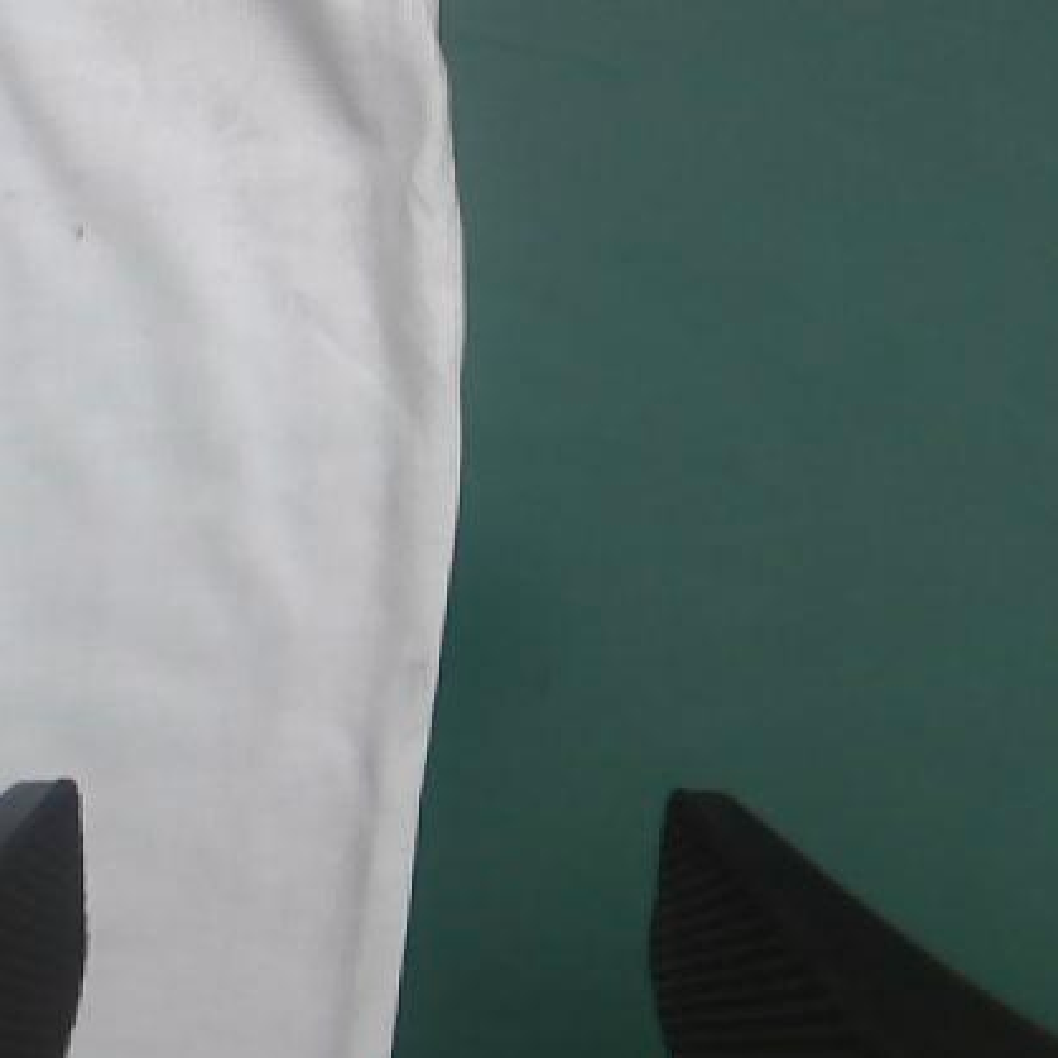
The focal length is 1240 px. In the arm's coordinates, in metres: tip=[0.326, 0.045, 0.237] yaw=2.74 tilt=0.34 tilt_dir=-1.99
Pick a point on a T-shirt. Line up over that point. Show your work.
T-shirt: at (8, 455)
Going straight down, the gripper lands at: (354, 679)
Error right in the picture ~ -0.075 m
Error up in the picture ~ 0.048 m
Picture right, in the arm's axes = (cos(yaw), sin(yaw)) = (cos(2.74), sin(2.74)) = (-0.920, 0.391)
Picture up, in the arm's axes = (-sin(yaw), cos(yaw)) = (-0.391, -0.920)
Move = error right * picture right + error up * picture up = -0.075 * (-0.920, 0.391) + 0.048 * (-0.391, -0.920) = (0.050, -0.073) m
Goal = tip + move = (0.326, 0.045) + (0.050, -0.073) = (0.376, -0.028) m
Distance to move = sqrt(0.050**2 + (-0.073)**2) = 0.088 m
Lined up before the move (within 0.02 m)? 0.088 >= 0.02, so no
